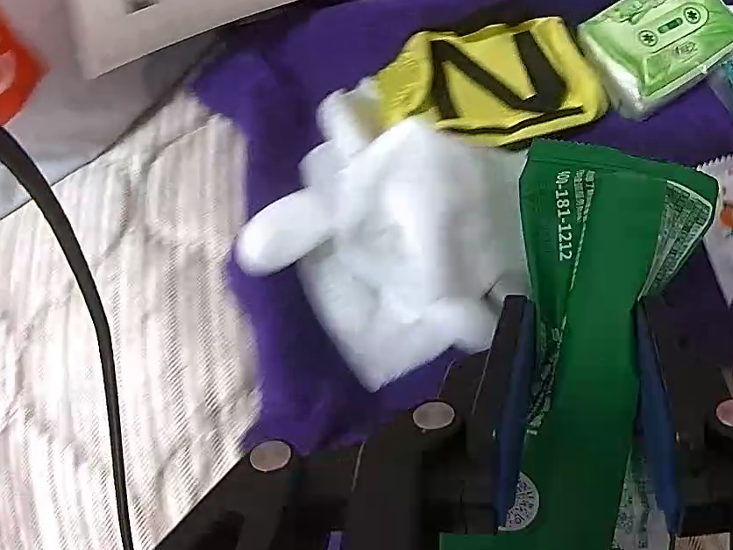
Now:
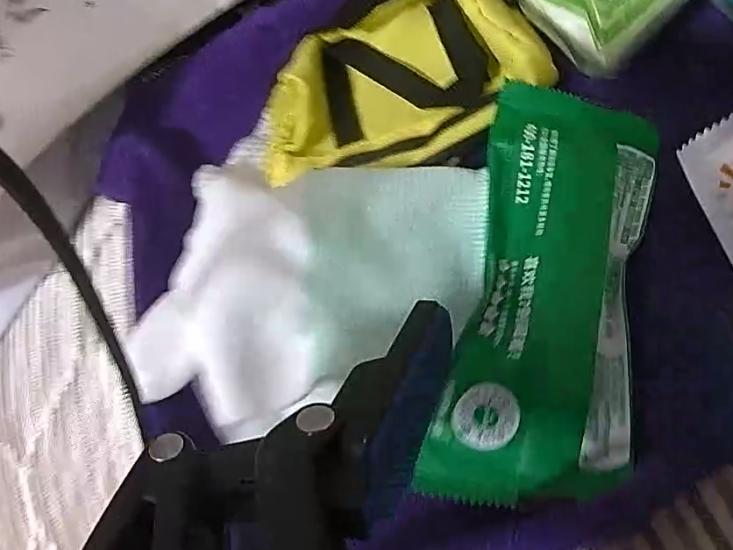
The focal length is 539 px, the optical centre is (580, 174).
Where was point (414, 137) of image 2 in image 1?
[499, 126]
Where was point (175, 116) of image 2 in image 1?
[288, 56]
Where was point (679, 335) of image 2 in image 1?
[670, 295]
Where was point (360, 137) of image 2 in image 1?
[456, 116]
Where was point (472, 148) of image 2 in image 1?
[543, 144]
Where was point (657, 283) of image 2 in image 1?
hidden
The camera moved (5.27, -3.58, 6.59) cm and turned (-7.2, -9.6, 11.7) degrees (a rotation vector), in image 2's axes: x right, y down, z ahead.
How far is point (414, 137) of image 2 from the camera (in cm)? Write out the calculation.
In image 1: (499, 126)
Lens distortion: small
With the camera's turn undone = (499, 126) rotated by (7.2, 9.6, -11.7) degrees = (574, 66)
Shift in x = 574 - 414 = 160 px
Pixels from centre = 574 - 580 = -6 px
Depth = (focal length * move right - pixels from centre * move ahead) / shift = (539 * 5.27 - (-6) * 6.59) / 160 = (2840.53 - (-39.54)) / 160 = 2880.07 / 160 = 18.0 cm
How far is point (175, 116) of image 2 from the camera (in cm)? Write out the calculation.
In image 1: (288, 56)
Lens distortion: too large to triangulate
Estimated depth ≈ 17.2 cm
